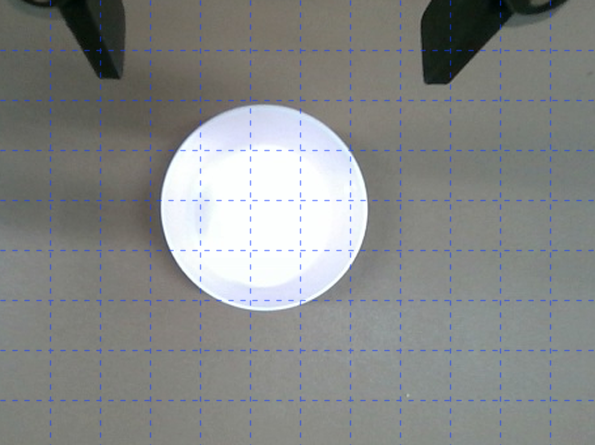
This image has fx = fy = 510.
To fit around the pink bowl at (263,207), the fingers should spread 4.8 inches.
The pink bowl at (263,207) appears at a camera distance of 13.0 inches.
